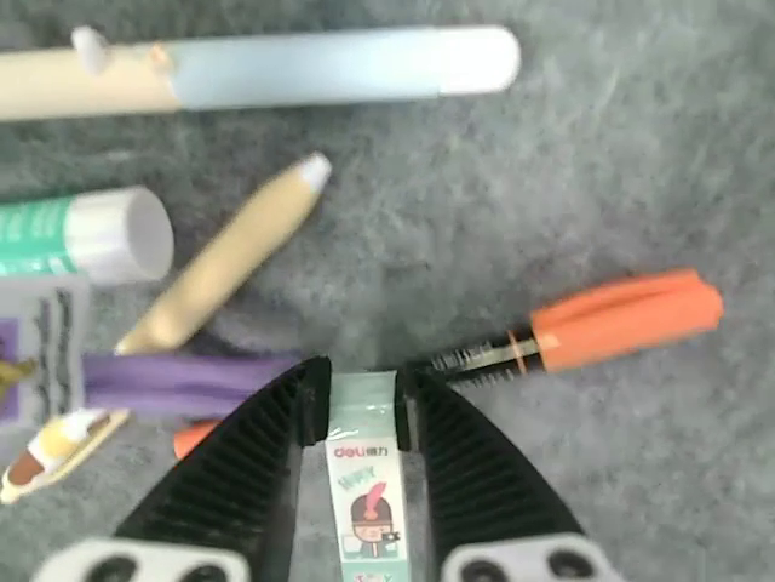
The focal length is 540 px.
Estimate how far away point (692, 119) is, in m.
0.117
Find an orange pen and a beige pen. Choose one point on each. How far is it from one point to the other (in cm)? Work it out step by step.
Orange pen: pixel (606, 318), depth ≈ 12.8 cm
Beige pen: pixel (231, 260), depth ≈ 12.5 cm
Difference in the image plane ≈ 8.8 cm
Depth difference = 12.8 − 12.5 = 0.3 cm
Distance = √(difference in the image plane² + depth difference²) = √(8.8² + 0.3²) = 8.8 cm
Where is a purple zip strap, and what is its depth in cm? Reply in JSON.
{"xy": [183, 382], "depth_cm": 12.9}
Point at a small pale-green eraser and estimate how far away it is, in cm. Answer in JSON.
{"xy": [365, 466], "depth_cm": 12.8}
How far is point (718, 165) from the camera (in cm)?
12.1
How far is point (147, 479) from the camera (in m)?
0.165
